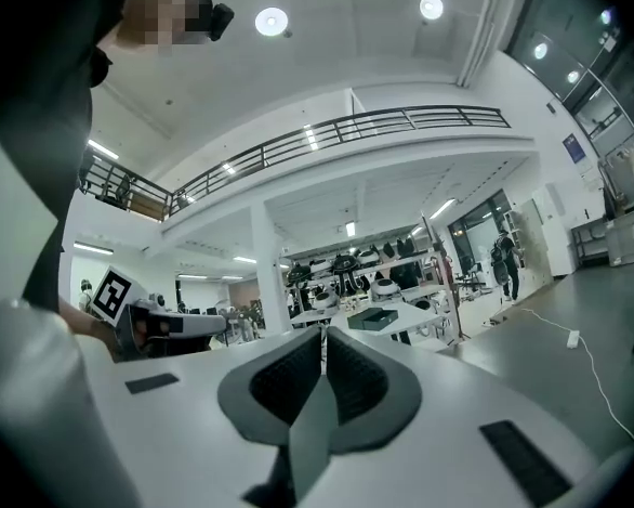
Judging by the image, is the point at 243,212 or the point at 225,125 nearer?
the point at 243,212

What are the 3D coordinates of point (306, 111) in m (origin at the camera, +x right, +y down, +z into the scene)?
(-0.344, -4.045, 3.778)

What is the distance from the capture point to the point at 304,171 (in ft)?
6.791

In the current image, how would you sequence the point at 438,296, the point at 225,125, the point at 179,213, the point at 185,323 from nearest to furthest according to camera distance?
the point at 185,323 < the point at 438,296 < the point at 179,213 < the point at 225,125

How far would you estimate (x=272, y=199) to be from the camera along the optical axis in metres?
2.169

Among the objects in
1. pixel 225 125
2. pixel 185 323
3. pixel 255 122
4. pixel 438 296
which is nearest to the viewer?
pixel 185 323

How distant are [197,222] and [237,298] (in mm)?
4096

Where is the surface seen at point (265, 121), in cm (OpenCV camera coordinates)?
(-151.5, -375.3, 385.0)

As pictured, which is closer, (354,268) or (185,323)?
(185,323)

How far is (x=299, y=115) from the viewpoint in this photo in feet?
12.735

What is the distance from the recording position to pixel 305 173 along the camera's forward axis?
206.1 centimetres

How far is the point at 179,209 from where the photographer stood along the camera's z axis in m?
3.075

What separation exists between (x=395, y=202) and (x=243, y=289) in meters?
5.602

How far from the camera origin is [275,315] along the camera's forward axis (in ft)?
6.036

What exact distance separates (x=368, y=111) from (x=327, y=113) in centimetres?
207.7

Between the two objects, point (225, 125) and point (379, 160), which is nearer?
point (379, 160)

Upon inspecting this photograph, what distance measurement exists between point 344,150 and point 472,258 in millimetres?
5611

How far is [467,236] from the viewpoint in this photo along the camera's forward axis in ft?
14.129

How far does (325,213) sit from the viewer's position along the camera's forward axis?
135.29 inches

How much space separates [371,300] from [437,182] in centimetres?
284.4

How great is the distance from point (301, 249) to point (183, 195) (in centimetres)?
332.1

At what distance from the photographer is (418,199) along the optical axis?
342.9 cm

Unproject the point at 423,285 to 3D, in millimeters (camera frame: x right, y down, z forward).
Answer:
(1462, 440, 1988)
